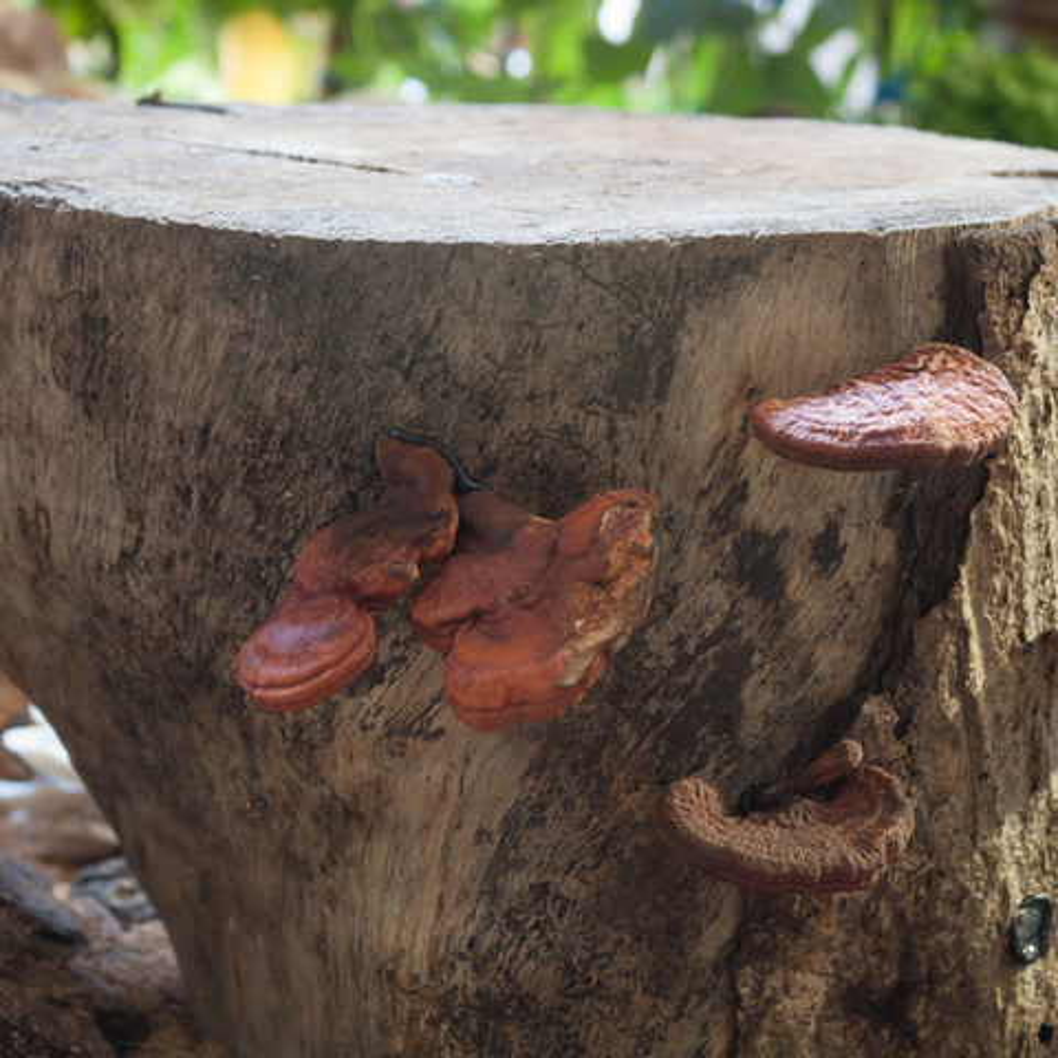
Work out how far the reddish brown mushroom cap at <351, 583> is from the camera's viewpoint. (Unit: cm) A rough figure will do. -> Depth: 64 centimeters.
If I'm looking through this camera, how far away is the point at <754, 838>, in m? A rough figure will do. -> Around 0.69 meters.
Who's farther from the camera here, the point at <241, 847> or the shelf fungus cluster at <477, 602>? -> Looks like the point at <241, 847>.
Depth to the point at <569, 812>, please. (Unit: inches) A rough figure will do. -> Somewhere near 31 inches.
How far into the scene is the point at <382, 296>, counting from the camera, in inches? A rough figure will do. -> Around 27 inches.
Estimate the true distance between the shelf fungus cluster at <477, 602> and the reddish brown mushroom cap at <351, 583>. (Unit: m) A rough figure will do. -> I get 0.06 meters.
